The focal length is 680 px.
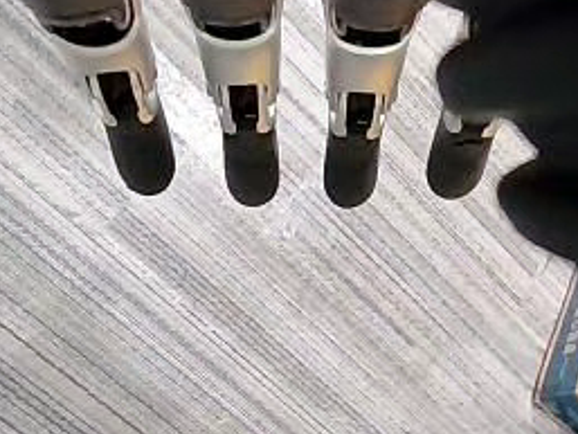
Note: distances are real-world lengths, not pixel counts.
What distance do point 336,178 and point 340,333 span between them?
1.762 feet

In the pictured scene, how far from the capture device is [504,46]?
0.190 ft

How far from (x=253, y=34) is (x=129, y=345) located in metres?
0.495

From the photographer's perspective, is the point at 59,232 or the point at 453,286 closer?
the point at 59,232

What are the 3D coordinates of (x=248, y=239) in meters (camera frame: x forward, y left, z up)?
(0.686, 0.040, -0.024)

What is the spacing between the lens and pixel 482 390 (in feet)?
2.526

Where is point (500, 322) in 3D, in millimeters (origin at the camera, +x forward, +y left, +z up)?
(820, -263, -131)

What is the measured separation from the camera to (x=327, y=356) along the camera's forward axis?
2.248ft

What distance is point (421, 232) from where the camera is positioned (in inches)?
31.57

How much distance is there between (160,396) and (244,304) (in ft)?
0.400

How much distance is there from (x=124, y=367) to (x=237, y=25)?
1.641 feet

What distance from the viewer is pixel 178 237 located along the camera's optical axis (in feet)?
2.140

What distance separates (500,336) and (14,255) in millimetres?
555

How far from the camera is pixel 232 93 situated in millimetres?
163

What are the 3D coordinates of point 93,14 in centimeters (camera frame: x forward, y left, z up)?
(11.5, 3.1, 3.2)

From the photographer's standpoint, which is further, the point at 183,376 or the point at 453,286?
the point at 453,286

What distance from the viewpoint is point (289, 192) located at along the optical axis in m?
0.729

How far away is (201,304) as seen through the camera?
0.641 metres

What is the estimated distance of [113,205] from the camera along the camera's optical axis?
0.632 metres
